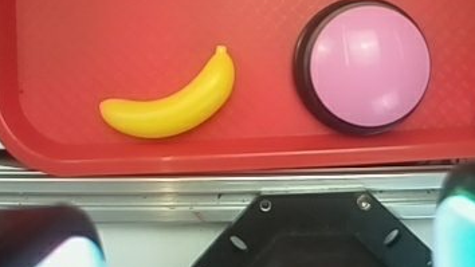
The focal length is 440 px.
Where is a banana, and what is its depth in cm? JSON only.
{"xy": [173, 103], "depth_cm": 26.7}
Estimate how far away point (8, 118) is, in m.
0.278
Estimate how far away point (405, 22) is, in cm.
26.4
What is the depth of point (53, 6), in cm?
28.7
